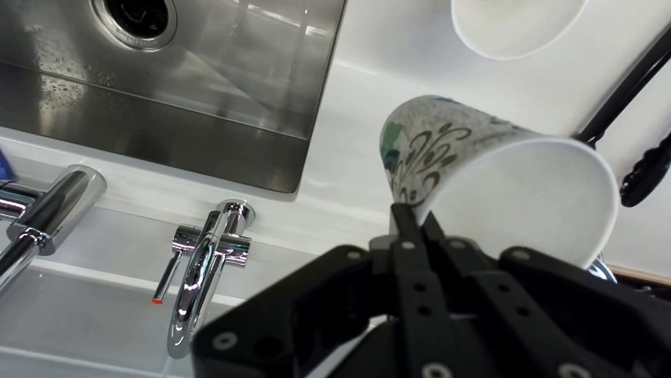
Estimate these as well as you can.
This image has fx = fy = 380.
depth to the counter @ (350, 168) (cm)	48.9
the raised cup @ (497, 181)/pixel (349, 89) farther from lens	pixel (349, 89)
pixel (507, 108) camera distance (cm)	42.3
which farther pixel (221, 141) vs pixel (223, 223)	pixel (221, 141)
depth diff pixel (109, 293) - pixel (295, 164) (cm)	-12.2
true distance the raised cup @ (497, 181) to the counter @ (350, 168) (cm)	29.1
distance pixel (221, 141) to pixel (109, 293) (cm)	26.2
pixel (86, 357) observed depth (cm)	42.8
